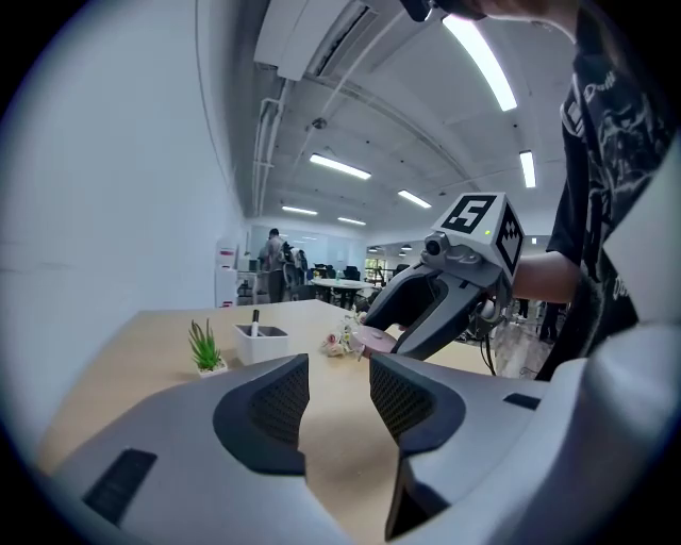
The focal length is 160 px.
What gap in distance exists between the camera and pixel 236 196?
10.507 feet

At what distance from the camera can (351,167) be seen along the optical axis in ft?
8.816

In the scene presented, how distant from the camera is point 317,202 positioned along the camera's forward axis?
539.3 cm

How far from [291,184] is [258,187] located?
5.531ft

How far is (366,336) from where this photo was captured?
0.150 meters

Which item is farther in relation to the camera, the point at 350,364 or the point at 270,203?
the point at 270,203

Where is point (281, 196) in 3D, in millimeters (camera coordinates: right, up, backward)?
(-2010, 2740, -5123)

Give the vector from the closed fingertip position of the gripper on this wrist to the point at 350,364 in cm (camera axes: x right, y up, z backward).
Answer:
(2.2, -17.6, -26.8)

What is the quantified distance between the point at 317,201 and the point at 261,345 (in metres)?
5.775

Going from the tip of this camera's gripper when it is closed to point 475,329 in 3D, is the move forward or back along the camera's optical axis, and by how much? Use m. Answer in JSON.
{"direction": "forward", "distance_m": 0.042}

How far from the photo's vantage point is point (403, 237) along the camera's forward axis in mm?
5403

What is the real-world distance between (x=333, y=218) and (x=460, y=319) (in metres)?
5.736

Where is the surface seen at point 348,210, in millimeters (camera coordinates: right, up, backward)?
(342, 2342, -5591)

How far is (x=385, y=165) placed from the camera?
361.4cm

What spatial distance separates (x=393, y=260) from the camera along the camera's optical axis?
561.6 cm

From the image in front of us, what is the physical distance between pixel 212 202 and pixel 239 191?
2541mm

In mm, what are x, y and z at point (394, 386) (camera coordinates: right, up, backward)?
(29, -59, -72)

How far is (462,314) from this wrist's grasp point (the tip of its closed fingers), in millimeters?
98

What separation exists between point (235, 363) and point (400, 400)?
0.403 metres

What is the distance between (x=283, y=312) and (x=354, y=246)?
497.3cm

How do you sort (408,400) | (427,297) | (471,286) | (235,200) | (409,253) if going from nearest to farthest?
(408,400)
(471,286)
(427,297)
(235,200)
(409,253)

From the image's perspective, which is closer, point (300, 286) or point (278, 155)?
point (300, 286)

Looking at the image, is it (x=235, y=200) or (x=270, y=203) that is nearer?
(x=235, y=200)

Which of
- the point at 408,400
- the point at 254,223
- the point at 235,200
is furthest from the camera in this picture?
the point at 254,223

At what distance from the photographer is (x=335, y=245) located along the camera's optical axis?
213.98 inches

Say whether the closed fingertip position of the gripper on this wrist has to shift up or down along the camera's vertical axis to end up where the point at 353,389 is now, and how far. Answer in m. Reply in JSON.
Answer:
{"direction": "down", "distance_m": 0.181}

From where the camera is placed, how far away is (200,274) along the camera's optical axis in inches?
56.25
